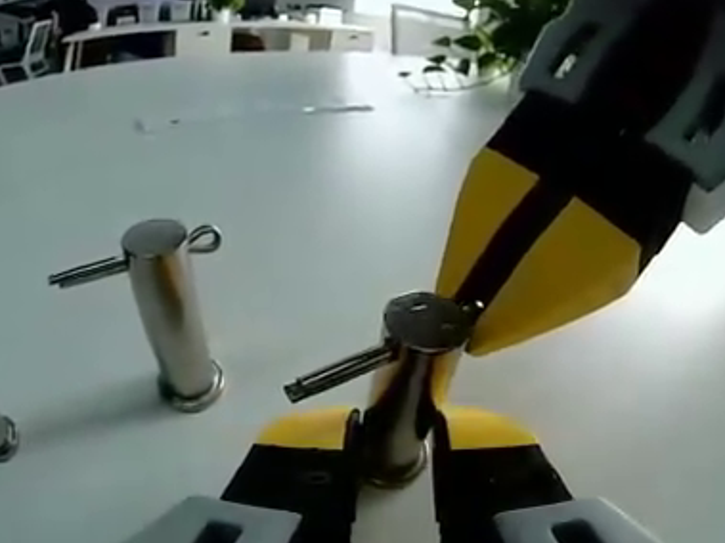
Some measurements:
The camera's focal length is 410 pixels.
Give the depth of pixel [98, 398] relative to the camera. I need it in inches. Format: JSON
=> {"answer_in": 4.8}
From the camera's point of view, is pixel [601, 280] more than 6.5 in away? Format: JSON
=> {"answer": false}
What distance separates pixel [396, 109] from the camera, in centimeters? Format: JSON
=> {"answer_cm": 50.7}
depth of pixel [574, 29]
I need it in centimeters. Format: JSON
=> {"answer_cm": 9.4}
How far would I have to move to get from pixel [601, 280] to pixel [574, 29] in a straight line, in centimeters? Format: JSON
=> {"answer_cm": 7.8}
